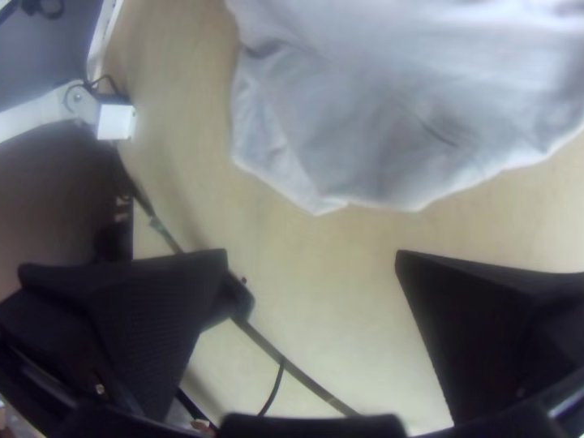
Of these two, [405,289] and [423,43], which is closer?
[405,289]

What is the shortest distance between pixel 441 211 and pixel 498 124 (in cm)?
6.0

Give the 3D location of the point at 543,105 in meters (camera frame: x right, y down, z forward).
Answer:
(0.134, -0.056, 0.093)

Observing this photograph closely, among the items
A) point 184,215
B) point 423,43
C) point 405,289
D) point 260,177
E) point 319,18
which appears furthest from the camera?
point 184,215

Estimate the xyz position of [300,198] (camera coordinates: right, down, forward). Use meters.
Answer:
(0.006, -0.015, 0.201)

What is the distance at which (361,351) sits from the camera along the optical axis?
19.5 centimetres

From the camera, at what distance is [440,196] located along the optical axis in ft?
0.467

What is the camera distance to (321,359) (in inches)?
8.72

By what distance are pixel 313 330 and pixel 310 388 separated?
7.8 centimetres

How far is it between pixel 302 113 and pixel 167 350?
16.8 cm

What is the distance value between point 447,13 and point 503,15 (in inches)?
1.42

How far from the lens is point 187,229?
0.303 meters

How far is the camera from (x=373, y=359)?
0.190 m

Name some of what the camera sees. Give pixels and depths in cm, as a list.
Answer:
- shirt [410,106]: 14.1 cm

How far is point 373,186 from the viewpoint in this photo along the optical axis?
16.6 cm

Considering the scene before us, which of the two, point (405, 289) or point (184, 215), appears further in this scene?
point (184, 215)

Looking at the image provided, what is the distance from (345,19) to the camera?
15.0cm

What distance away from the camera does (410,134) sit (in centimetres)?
14.5
